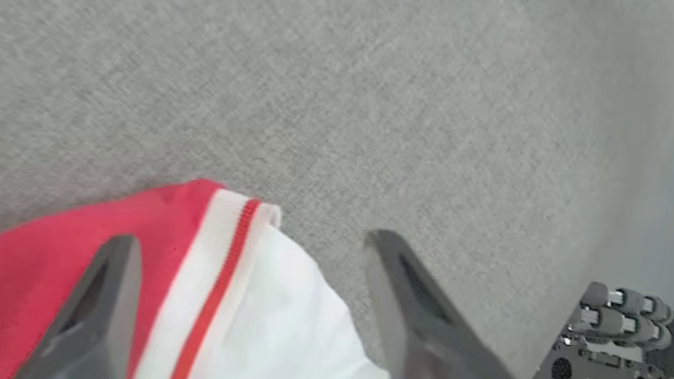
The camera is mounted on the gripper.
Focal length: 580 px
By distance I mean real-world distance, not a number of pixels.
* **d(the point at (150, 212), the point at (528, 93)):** 180 mm
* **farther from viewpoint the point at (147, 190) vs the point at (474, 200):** The point at (474, 200)
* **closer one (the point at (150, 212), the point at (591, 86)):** The point at (150, 212)
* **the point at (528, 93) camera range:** 254 mm
